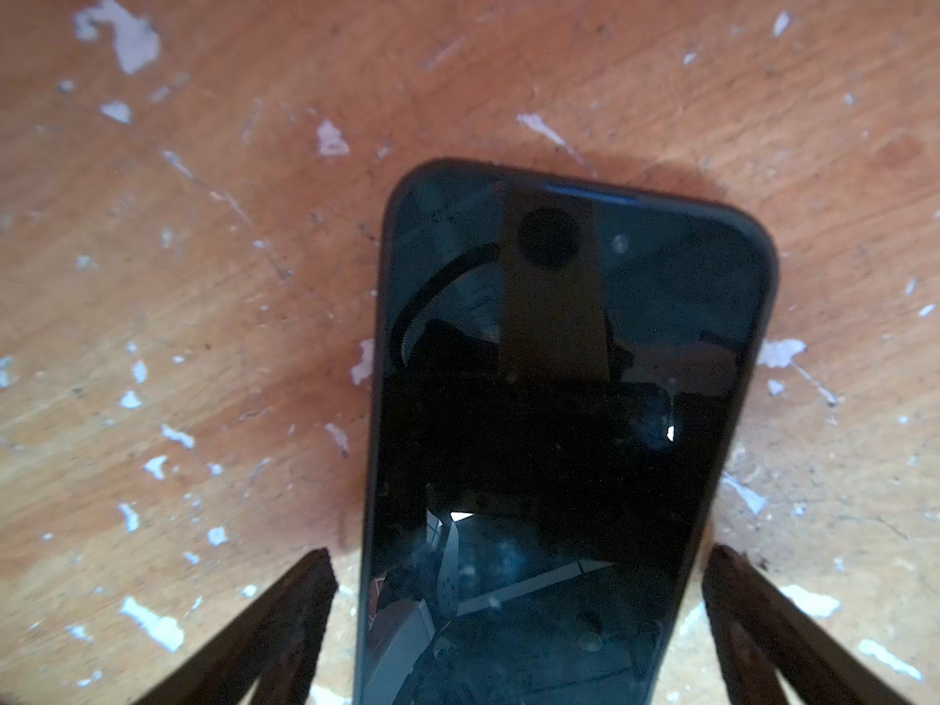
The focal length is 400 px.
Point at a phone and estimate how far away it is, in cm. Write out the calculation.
Position in the image: (574, 309)
Edges: (371, 430), (724, 453)
Apparent size = sqrt((724 - 371)^2 + (453 - 430)^2) = 354 px
Physical size ≈ 7.5 cm
Distance = focal length * physical size / apparent size = 400 * 7.5 / 354 = 8.5 cm
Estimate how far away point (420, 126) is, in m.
0.081
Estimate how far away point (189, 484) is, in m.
0.103
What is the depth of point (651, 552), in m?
0.088
